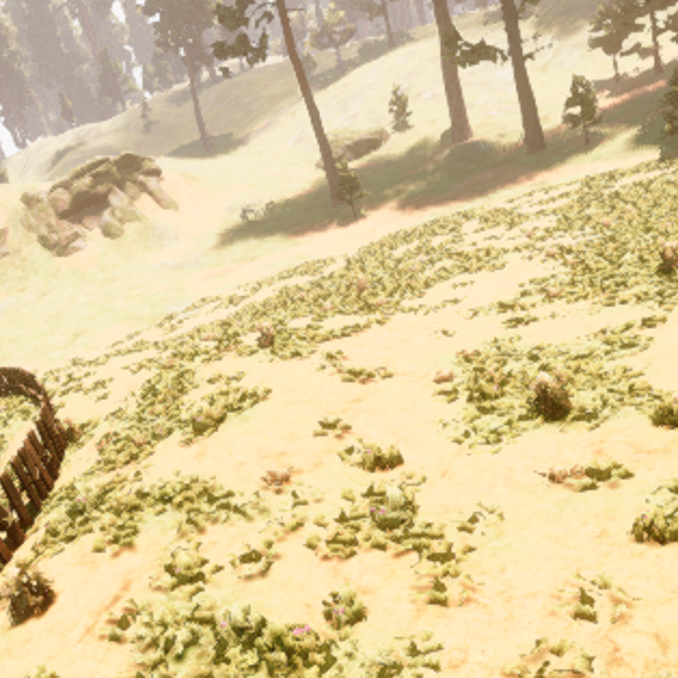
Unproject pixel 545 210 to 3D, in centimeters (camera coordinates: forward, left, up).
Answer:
(3304, -837, 506)

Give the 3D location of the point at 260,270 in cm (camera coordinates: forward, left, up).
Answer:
(4173, 486, 374)

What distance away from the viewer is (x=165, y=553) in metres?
9.82

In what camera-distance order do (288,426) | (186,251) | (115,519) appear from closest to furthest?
(115,519)
(288,426)
(186,251)

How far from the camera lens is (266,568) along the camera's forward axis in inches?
365

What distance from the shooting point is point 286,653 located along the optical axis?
770 cm

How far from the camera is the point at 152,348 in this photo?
2421 cm

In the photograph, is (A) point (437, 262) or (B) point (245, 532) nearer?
(B) point (245, 532)

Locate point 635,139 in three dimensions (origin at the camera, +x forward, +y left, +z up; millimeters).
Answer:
(41292, -14599, 9611)

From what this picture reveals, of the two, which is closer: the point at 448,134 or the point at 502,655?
the point at 502,655

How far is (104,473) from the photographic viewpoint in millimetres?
13227

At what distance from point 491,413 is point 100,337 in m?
30.8

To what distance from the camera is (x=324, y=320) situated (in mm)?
20908

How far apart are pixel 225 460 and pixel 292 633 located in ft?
15.0

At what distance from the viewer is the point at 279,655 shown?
7529 millimetres

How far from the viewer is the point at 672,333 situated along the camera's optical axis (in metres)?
14.6

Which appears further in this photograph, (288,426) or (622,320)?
(622,320)

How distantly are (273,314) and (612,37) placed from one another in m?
38.7

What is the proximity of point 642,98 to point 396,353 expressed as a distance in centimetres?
3804

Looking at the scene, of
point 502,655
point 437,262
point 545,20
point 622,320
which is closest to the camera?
point 502,655

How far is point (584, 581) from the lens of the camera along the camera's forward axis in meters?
7.90

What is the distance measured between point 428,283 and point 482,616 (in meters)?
18.0

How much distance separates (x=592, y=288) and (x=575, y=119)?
27966 mm
